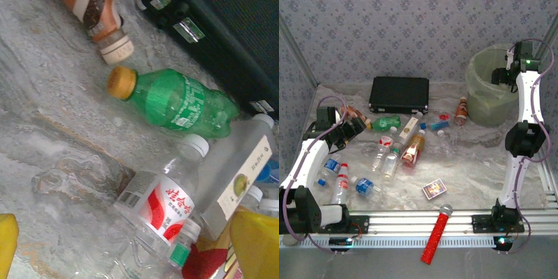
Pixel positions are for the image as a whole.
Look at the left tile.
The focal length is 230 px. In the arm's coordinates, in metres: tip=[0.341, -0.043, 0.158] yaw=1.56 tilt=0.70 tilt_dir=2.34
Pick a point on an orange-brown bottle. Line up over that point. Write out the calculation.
Orange-brown bottle: pixel (99, 17)
Where the gripper would land: (45, 180)
Offset right in the image ~ 0.038 m
Offset up in the image ~ 0.147 m
Image right, in the arm's axes = (cos(yaw), sin(yaw)) = (cos(1.56), sin(1.56)) = (0.011, 1.000)
Image up, in the arm's axes = (-sin(yaw), cos(yaw)) = (-1.000, 0.011)
Move = offset right * image right + offset up * image up = 0.038 * (0.011, 1.000) + 0.147 * (-1.000, 0.011) = (-0.147, 0.040) m
New position = tip + move = (0.341, -0.043) + (-0.147, 0.040) = (0.194, -0.003) m
Length of the move = sqrt((-0.147)**2 + 0.040**2) = 0.152 m
Lined up before moving (within 0.02 m)? 0.152 >= 0.02, so no
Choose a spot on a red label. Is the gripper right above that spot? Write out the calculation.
Red label: pixel (157, 203)
Where the gripper would land: (45, 180)
Offset right in the image ~ 0.087 m
Offset up in the image ~ -0.021 m
Image right, in the arm's axes = (cos(yaw), sin(yaw)) = (cos(1.56), sin(1.56)) = (0.011, 1.000)
Image up, in the arm's axes = (-sin(yaw), cos(yaw)) = (-1.000, 0.011)
Move = offset right * image right + offset up * image up = 0.087 * (0.011, 1.000) + (-0.021) * (-1.000, 0.011) = (0.022, 0.087) m
New position = tip + move = (0.341, -0.043) + (0.022, 0.087) = (0.363, 0.044) m
Length of the move = sqrt(0.022**2 + 0.087**2) = 0.090 m
Lined up (within 0.02 m)? 0.090 >= 0.02, so no
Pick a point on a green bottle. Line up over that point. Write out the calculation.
Green bottle: pixel (180, 105)
Where the gripper would land: (45, 180)
Offset right in the image ~ 0.114 m
Offset up in the image ~ 0.071 m
Image right, in the arm's axes = (cos(yaw), sin(yaw)) = (cos(1.56), sin(1.56)) = (0.011, 1.000)
Image up, in the arm's axes = (-sin(yaw), cos(yaw)) = (-1.000, 0.011)
Move = offset right * image right + offset up * image up = 0.114 * (0.011, 1.000) + 0.071 * (-1.000, 0.011) = (-0.070, 0.115) m
New position = tip + move = (0.341, -0.043) + (-0.070, 0.115) = (0.271, 0.072) m
Length of the move = sqrt((-0.070)**2 + 0.115**2) = 0.135 m
Lined up before moving (within 0.02 m)? 0.135 >= 0.02, so no
